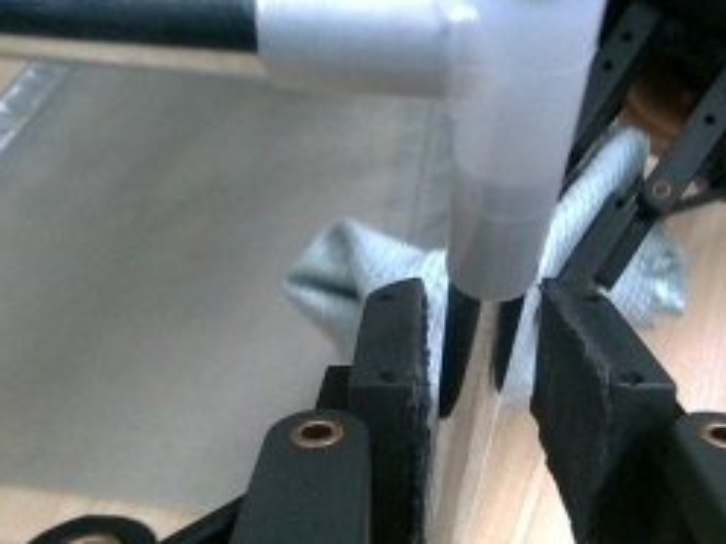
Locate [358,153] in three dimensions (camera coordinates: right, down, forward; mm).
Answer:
(-1, -65, 355)

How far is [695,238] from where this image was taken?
309 millimetres

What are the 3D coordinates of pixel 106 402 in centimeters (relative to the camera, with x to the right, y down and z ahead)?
(-10.0, 5.2, 26.1)

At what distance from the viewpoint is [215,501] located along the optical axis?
0.233 metres

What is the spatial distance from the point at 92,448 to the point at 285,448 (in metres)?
0.209

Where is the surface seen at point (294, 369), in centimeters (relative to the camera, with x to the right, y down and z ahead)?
(-2.8, 4.1, 26.8)

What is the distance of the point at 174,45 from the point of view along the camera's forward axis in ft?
0.207

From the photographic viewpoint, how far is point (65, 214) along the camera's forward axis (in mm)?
328

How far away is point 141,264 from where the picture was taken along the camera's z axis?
30.7 cm

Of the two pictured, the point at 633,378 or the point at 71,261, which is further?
the point at 71,261

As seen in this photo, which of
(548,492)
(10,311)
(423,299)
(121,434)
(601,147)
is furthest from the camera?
(10,311)

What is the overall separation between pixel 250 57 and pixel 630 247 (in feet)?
0.457

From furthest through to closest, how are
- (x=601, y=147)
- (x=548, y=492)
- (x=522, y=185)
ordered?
(x=548, y=492), (x=601, y=147), (x=522, y=185)

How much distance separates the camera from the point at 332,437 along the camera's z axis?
70 millimetres

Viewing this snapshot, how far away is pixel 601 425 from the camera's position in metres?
0.073

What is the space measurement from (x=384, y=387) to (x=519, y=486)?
0.179 m

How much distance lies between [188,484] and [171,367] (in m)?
0.053

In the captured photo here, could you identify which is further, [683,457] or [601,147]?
[601,147]

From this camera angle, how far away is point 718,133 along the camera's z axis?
0.163 m

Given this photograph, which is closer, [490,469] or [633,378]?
[633,378]

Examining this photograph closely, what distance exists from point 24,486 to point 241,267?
0.400 ft

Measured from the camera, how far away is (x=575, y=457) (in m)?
0.081

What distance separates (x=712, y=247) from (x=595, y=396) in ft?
0.904
